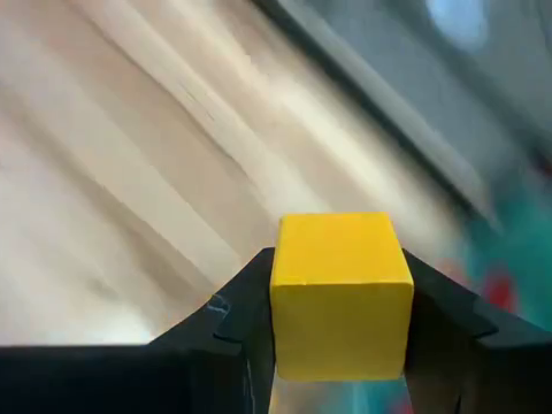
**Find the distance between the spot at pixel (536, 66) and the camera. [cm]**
around 46.7 cm

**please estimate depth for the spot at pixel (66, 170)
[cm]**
around 32.1 cm

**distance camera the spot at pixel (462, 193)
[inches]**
around 14.2 in

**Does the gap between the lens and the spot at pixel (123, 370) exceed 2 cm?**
yes

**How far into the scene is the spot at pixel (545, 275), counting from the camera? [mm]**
around 295 mm

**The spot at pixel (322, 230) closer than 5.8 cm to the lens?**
no

